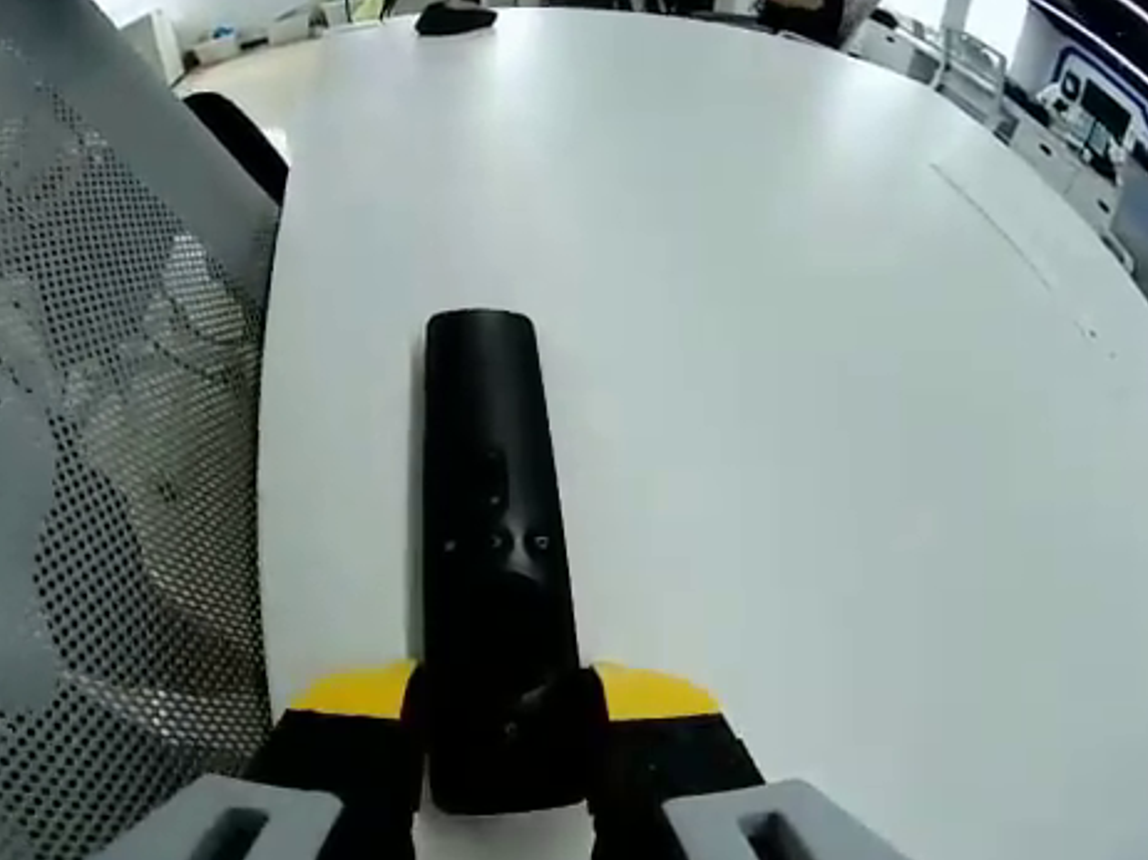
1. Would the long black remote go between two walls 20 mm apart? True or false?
False.
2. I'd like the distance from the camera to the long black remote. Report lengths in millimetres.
107 mm.
